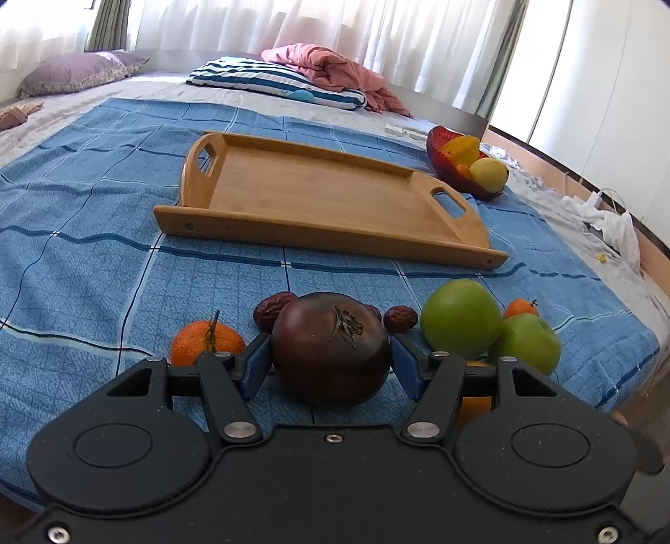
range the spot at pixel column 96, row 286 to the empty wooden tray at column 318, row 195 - 25.9 cm
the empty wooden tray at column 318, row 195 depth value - 36.0 cm
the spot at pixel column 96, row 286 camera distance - 16.5 cm
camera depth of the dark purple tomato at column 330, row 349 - 12.8 cm
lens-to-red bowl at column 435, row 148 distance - 60.0 cm
